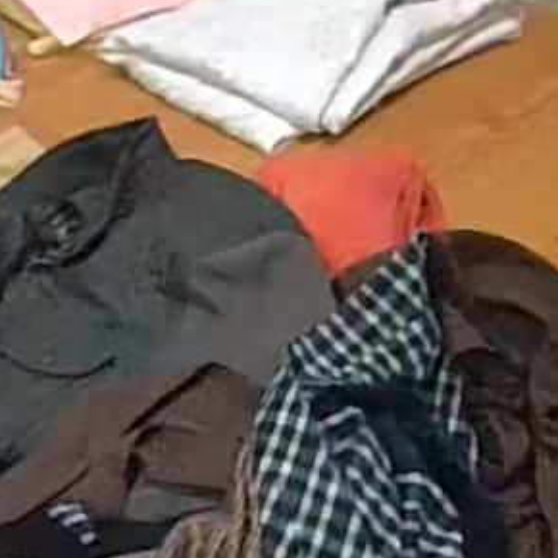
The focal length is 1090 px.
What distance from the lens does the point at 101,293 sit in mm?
925

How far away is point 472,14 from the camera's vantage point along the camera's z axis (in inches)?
58.59

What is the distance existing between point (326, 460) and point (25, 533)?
0.204 metres

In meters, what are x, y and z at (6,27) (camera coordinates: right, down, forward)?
(-0.409, -0.377, 1.624)

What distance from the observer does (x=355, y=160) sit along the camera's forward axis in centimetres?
102.4

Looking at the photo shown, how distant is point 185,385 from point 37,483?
0.450ft

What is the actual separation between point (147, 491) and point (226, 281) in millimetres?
214

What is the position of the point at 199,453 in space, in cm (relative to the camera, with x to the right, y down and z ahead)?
(-5.9, 12.9, 80.3)

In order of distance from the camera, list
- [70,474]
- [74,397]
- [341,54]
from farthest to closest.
[341,54] > [74,397] > [70,474]

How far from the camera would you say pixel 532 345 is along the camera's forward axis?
2.766 feet

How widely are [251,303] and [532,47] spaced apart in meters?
0.917

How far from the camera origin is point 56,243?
1005 millimetres

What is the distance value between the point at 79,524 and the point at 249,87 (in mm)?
843

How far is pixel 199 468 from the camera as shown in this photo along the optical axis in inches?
31.39

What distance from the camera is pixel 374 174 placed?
1005mm

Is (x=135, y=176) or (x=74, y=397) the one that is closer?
(x=74, y=397)

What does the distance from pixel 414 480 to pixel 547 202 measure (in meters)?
0.616

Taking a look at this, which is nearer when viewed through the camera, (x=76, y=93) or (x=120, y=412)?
(x=120, y=412)

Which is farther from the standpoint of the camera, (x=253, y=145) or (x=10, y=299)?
(x=253, y=145)

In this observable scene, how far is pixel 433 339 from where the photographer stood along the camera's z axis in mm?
844

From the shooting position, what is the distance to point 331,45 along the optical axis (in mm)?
1407

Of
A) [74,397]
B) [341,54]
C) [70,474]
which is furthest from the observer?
[341,54]

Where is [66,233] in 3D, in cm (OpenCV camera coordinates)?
(-19.7, -4.2, 100.6)
